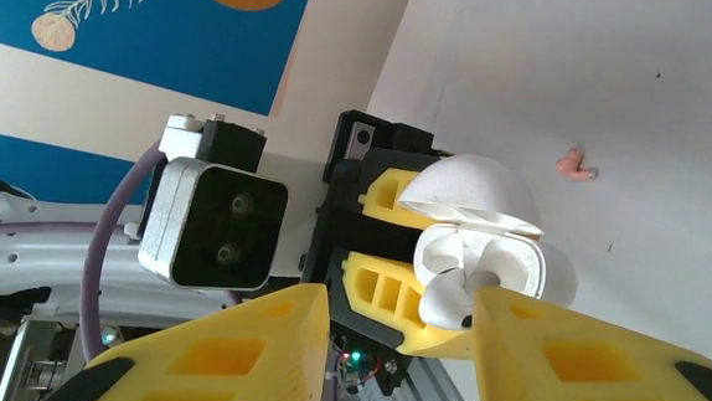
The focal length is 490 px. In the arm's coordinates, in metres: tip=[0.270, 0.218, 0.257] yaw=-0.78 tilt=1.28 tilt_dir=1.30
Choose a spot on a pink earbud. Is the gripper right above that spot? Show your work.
Pink earbud: at (568, 165)
Going straight down, the gripper lands: right of the image
Offset right in the image: about -0.135 m
Offset up in the image: about 0.148 m
Image right, in the arm's axes = (cos(yaw), sin(yaw)) = (cos(-0.78), sin(-0.78)) = (0.711, -0.703)
Image up, in the arm's axes = (-sin(yaw), cos(yaw)) = (0.703, 0.711)
Move = offset right * image right + offset up * image up = -0.135 * (0.711, -0.703) + 0.148 * (0.703, 0.711) = (0.008, 0.200) m
Target = tip + move = (0.270, 0.218) + (0.008, 0.200) = (0.278, 0.418) m
Distance to move = sqrt(0.008^2 + 0.200^2) = 0.200 m
Lined up (within 0.02 m)? 0.200 >= 0.02, so no
